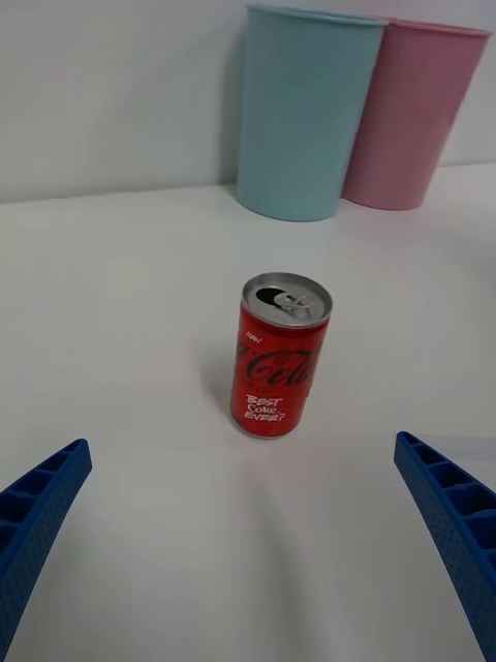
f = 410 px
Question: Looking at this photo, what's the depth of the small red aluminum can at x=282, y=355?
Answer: 22.3 centimetres.

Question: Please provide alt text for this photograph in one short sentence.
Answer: An opened red cola can stands on a white surface between blue gripper fingers, with a light blue bin and a pink bin behind it.

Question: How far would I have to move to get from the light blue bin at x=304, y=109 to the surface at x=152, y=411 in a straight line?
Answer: 38.8 centimetres.

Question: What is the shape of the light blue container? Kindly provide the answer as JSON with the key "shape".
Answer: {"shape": "tapered cylinder, wider at the top"}

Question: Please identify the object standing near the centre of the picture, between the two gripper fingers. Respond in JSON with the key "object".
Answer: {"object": "red Coca-Cola can"}

